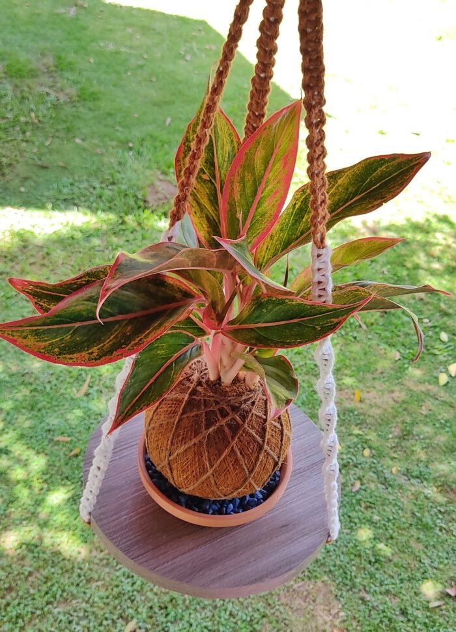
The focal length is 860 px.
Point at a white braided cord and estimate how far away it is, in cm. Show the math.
Location: (327, 389)
Endpoints: (314, 244), (335, 538)
Size in the image = √((335 - 314)² + (538 - 244)²) = 295 px
Real size ≈ 26.9 cm
Depth = focal length · real size / size in the image = 860 · 26.9 / 295 = 78.4 cm
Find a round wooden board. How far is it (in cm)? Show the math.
Location: (202, 545)
Endpoints: (91, 523), (326, 529)
Size in the image = √((326 - 91)² + (529 - 523)²) = 235 px
Real size ≈ 23.3 cm
Depth = focal length · real size / size in the image = 860 · 23.3 / 235 = 85.3 cm
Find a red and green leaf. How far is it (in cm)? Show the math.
Location: (341, 200)
Endpoints: (256, 252), (427, 153)
Size in the image = √((427 - 256)² + (252 - 153)²) = 198 px
Real size ≈ 18.2 cm
Depth = focal length · real size / size in the image = 860 · 18.2 / 198 = 79.1 cm
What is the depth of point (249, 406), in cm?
83.6
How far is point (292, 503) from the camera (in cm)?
89.2
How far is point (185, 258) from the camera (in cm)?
68.9
